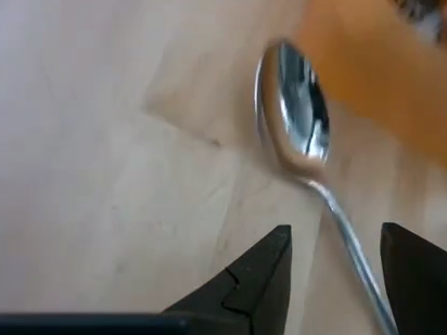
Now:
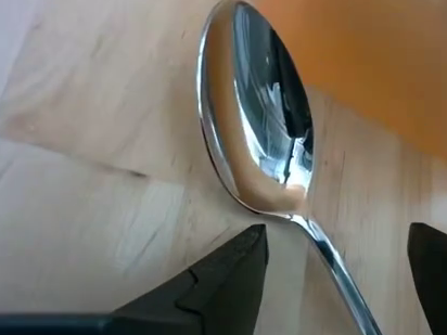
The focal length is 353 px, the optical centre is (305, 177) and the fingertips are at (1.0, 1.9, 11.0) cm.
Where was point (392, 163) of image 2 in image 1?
[392, 159]
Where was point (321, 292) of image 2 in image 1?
[333, 245]
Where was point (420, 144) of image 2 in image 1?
[418, 145]
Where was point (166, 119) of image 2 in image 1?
[234, 111]
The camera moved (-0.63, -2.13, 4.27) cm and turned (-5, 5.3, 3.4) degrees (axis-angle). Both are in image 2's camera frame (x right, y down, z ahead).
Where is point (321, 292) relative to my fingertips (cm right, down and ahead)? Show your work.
Same point in image 1: (333, 245)
Lens distortion: small
Without the rotation = (333, 245) rotated by (5, -5.3, -3.4) degrees = (303, 213)
Parallax in y = 213 − 292 = -79 px
Pixels from centre = 213 − 177 = 36 px
Depth = (focal length × move down − pixels from centre × move ahead) / parallax = (353 × (-2.13) − 36 × 4.27) / (-79) = (-751.89 − 153.72) / (-79) = -905.61 / (-79) = 11.5 cm
Right of the camera = (x − centre x) × depth / focal length = (321 − 305) × 11.5 / 353 = 0.5 cm
Down from the camera = (y − centre y) × depth / focal length = (292 − 177) × 11.5 / 353 = 3.7 cm
Offset = (right, down, depth) − fingertips = (0.5, 3.7, 11.5) − (1.0, 1.9, 11.0) = (-0.5, 1.8, 0.5) cm
Between the fingers? no
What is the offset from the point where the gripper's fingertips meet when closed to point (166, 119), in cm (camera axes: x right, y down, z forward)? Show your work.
Same point in image 1: (234, 111)
Lens distortion: small
Without the rotation = (234, 111) rotated by (5, -5.3, -3.4) degrees = (193, 82)
Parallax in y = 82 − 119 = -37 px
Pixels from centre = 82 − 177 = -95 px
Depth = (focal length × move down − pixels from centre × move ahead) / parallax = (353 × (-2.13) − (-95) × 4.27) / (-37) = (-751.89 − (-405.65)) / (-37) = -346.24 / (-37) = 9.4 cm
Right of the camera = (x − centre x) × depth / focal length = (166 − 305) × 9.4 / 353 = -3.7 cm
Down from the camera = (y − centre y) × depth / focal length = (119 − 177) × 9.4 / 353 = -1.5 cm
Offset = (right, down, depth) − fingertips = (-3.7, -1.5, 9.4) − (1.0, 1.9, 11.0) = (-4.7, -3.4, -1.6) cm
Between the fingers? no
